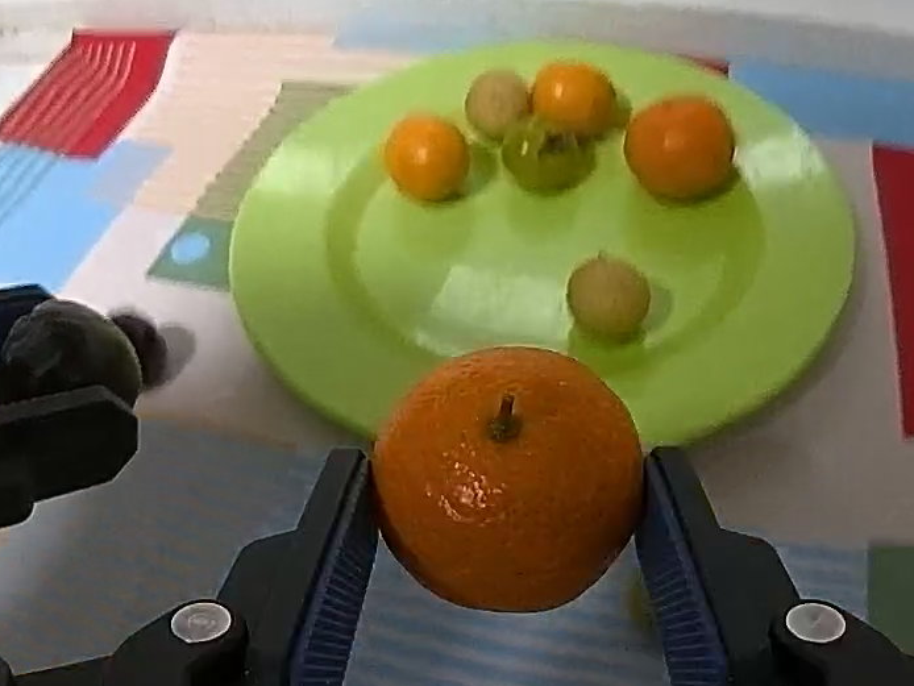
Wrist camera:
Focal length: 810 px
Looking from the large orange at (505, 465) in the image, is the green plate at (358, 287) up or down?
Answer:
Up
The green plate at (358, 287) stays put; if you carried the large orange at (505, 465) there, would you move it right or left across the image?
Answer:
Left
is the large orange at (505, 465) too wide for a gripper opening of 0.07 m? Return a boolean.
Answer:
False
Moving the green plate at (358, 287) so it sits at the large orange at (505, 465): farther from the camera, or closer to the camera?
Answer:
Closer
